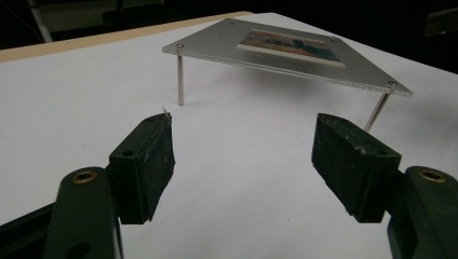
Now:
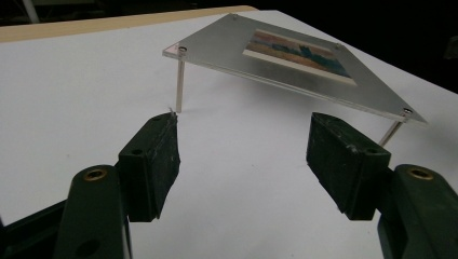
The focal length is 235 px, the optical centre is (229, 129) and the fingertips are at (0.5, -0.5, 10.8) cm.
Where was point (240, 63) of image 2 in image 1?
[234, 54]
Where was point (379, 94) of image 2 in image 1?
[367, 72]
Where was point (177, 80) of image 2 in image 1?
[178, 75]
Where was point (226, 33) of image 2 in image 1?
[222, 33]
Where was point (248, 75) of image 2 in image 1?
[243, 63]
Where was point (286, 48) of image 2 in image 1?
[280, 41]
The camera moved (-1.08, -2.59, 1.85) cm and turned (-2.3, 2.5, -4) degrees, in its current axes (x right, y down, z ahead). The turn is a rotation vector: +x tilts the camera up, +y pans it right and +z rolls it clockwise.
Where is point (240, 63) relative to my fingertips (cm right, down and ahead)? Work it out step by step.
Same point in image 1: (234, 54)
Lens distortion: small
With the camera's turn undone = (234, 54) rotated by (2.3, -2.5, 4) degrees = (229, 44)
Parallax in y = 44 − 63 = -19 px
Pixels from centre = 44 − 129 = -85 px
Depth = (focal length × move down − pixels from centre × move ahead) / parallax = (235 × (-2.59) − (-85) × 1.85) / (-19) = (-608.65 − (-157.25)) / (-19) = -451.4 / (-19) = 23.8 cm
Right of the camera = (x − centre x) × depth / focal length = (240 − 229) × 23.8 / 235 = 1.1 cm
Down from the camera = (y − centre y) × depth / focal length = (63 − 129) × 23.8 / 235 = -6.7 cm
From the fingertips = (right, down, depth) − fingertips = (1.1, -6.7, 23.8) − (0.5, -0.5, 10.8) = (0.6, -6.2, 13.0) cm
Is that point where the fingertips would close? no
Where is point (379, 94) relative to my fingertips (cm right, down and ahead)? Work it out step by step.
Same point in image 1: (367, 72)
Lens distortion: small
With the camera's turn undone = (367, 72) rotated by (2.3, -2.5, 4) degrees = (359, 73)
Parallax in y = 73 − 94 = -21 px
Pixels from centre = 73 − 129 = -56 px
Depth = (focal length × move down − pixels from centre × move ahead) / parallax = (235 × (-2.59) − (-56) × 1.85) / (-21) = (-608.65 − (-103.6)) / (-21) = -505.05 / (-21) = 24.1 cm
Right of the camera ≈ 15.6 cm
Down from the camera ≈ -3.6 cm
From the fingertips = (right, down, depth) − fingertips = (15.6, -3.6, 24.1) − (0.5, -0.5, 10.8) = (15.1, -3.1, 13.3) cm
Is that point where the fingertips would close? no
